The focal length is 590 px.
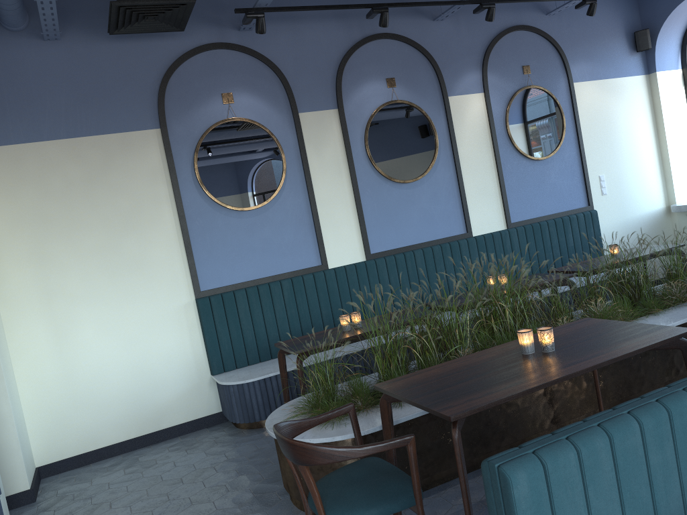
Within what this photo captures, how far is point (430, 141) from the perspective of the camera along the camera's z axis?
6274 mm

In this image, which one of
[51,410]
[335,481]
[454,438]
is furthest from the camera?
[51,410]

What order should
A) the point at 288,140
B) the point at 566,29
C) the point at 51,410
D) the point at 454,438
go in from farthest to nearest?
the point at 566,29
the point at 288,140
the point at 51,410
the point at 454,438

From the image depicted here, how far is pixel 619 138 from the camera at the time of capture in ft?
24.1

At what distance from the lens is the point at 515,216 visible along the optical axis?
6.71m

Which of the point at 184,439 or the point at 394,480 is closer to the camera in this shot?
the point at 394,480

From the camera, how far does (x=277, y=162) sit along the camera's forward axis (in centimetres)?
561

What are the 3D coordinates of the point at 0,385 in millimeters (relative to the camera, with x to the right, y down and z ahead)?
(-2461, 922, 4268)

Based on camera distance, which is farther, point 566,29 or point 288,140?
point 566,29

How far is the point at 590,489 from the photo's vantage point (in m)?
1.50

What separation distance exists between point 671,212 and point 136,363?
6.69m

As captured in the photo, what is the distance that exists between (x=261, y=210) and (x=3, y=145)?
216cm

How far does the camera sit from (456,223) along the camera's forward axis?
21.0 ft

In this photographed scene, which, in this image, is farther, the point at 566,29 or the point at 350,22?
the point at 566,29

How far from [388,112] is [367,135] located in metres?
0.35

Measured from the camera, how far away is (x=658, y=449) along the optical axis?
5.22 ft

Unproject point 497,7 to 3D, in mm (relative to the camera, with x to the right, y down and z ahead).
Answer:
(1723, -2804, 6657)

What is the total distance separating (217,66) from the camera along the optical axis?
17.8 ft

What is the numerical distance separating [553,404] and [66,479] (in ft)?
12.2

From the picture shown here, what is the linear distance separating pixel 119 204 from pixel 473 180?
3652mm

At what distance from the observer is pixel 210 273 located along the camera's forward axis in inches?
211

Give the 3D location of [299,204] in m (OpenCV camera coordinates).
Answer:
(-0.42, -0.50, 5.70)

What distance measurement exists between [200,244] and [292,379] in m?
1.46
